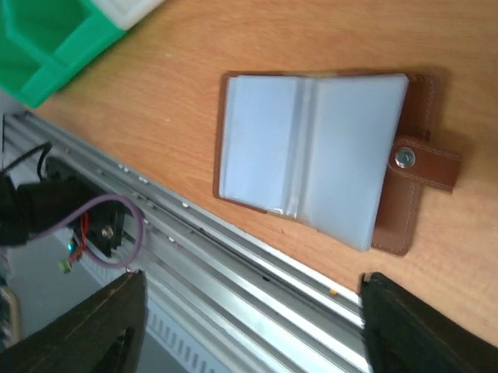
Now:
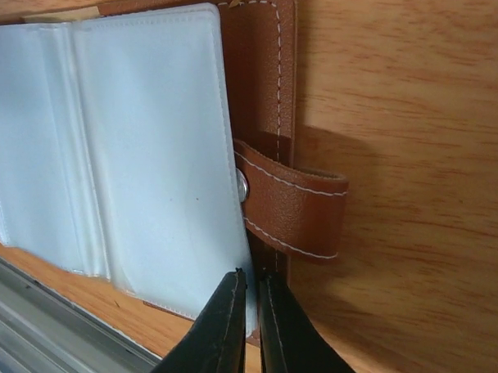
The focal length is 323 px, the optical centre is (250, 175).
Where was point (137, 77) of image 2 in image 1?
[348, 102]
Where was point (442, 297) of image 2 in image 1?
[488, 215]
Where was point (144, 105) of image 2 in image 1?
[349, 115]
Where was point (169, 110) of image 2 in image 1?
[363, 118]
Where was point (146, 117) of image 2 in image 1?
[348, 121]
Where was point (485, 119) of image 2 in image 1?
out of view
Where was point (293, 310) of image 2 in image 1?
on the gripper
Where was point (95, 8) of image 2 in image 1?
[321, 69]
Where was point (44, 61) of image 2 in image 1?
[292, 91]
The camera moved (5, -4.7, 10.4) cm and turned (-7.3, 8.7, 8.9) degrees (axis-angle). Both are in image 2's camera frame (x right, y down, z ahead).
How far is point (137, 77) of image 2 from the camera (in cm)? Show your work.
In image 1: (348, 102)
Lens distortion: small
Corrected for the turn = (348, 102) rotated by (7.3, -8.7, -8.9) degrees = (284, 50)
Shift in x = 284 − 137 = 147 px
Pixels from centre = 284 − 250 = 34 px
Depth = (focal length × move right − pixels from centre × move ahead) / shift = (323 × 5 − 34 × 10.4) / 147 = (1615 − 353.6) / 147 = 1261.4 / 147 = 8.6 cm
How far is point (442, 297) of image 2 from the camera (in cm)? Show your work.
In image 1: (488, 215)
Lens distortion: small
Corrected for the turn = (488, 215) rotated by (7.3, -8.7, -8.9) degrees = (419, 142)
Shift in y = 142 − 297 = -155 px
Pixels from centre = 142 − 175 = -33 px
Depth = (focal length × move down − pixels from centre × move ahead) / shift = (323 × (-4.7) − (-33) × 10.4) / (-155) = (-1518.1 − (-343.2)) / (-155) = -1174.9 / (-155) = 7.6 cm
